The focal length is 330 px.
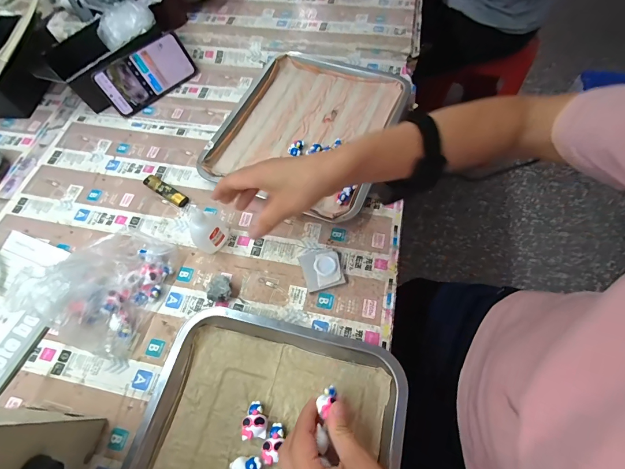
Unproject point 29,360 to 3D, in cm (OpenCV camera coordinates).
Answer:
(-33.8, 15.0, 38.8)

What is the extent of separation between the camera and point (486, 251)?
1.141 metres

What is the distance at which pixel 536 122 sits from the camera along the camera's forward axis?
311 mm

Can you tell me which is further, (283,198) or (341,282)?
(341,282)

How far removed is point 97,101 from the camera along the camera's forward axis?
1.798ft

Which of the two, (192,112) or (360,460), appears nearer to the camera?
(360,460)

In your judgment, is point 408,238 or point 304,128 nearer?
point 304,128

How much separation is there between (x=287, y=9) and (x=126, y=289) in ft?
1.930

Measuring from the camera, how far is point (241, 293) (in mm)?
417

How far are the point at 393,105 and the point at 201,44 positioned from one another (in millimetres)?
386

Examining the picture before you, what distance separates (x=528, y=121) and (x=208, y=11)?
63.4 cm

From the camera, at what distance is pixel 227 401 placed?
35.6cm

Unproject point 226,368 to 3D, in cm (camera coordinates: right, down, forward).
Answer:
(-9.8, 15.2, 37.0)

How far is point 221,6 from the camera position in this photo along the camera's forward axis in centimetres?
65.8

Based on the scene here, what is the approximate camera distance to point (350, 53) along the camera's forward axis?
578mm

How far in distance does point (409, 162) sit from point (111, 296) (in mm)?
383

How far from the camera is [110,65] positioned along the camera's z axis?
0.533 meters

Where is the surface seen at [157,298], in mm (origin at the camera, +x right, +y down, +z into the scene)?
(-196, 81, 413)

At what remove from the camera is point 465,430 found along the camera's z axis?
405 millimetres

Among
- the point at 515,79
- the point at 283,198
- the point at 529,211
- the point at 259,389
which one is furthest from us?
the point at 529,211

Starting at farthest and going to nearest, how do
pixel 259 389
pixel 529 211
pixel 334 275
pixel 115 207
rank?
pixel 529 211
pixel 115 207
pixel 334 275
pixel 259 389

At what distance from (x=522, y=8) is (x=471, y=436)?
89.9 centimetres

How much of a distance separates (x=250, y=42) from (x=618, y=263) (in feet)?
4.210
